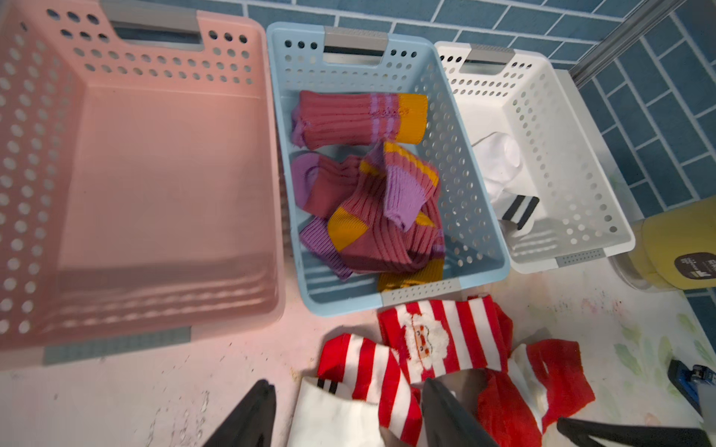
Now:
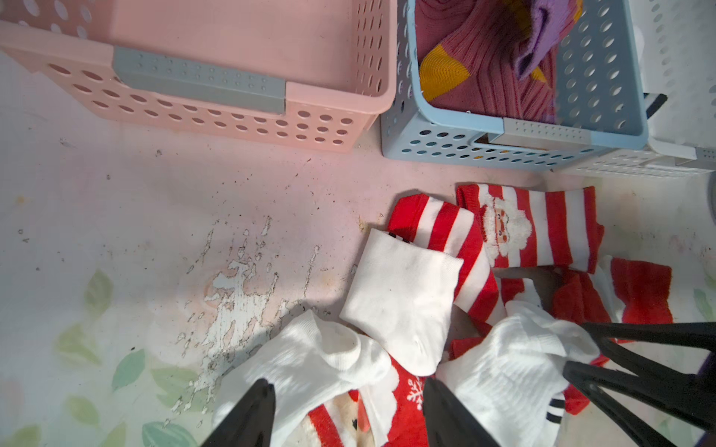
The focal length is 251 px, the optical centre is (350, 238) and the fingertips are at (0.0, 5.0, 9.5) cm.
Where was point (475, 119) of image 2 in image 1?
[357, 301]
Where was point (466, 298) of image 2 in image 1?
[396, 425]
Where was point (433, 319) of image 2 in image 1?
out of view
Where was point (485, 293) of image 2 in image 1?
[410, 420]
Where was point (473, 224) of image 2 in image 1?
[389, 358]
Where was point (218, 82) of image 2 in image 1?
[133, 346]
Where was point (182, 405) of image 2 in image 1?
out of view
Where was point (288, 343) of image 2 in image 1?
out of view
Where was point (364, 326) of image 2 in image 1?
out of view
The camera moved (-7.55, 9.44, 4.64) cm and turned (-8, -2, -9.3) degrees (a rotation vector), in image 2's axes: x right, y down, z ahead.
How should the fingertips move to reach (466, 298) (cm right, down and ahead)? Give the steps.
Same point in image 1: (396, 425)
Lens distortion: small
With the camera's turn undone = (396, 425) rotated by (8, 2, 9.3) degrees = (375, 381)
Parallax in x = 375 - 466 = -91 px
Pixels from centre = 375 - 350 = 25 px
Depth = (focal length · move right - pixels from centre · move ahead) / parallax = (251 · (-7.55) - 25 · 4.64) / (-91) = (-1895.05 - 116) / (-91) = -2011.05 / (-91) = 22.1 cm
Right of the camera ≈ 10.3 cm
Down from the camera ≈ 5.0 cm
Offset = (right, down, depth) - fingertips = (10.3, 5.0, 22.1) - (0.0, 5.0, 9.5) = (10.3, 0.0, 12.6) cm
Between the fingers? no
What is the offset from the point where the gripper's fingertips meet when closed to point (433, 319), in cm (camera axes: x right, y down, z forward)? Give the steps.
Same point in image 1: out of view, so can't triangulate
Depth by eye ≈ 20.5 cm
Right of the camera ≈ 6.8 cm
Down from the camera ≈ 6.2 cm
Offset = (right, down, depth) - fingertips = (6.8, 6.2, 20.5) - (0.0, 5.0, 9.5) = (6.8, 1.2, 11.0) cm
Between the fingers? no
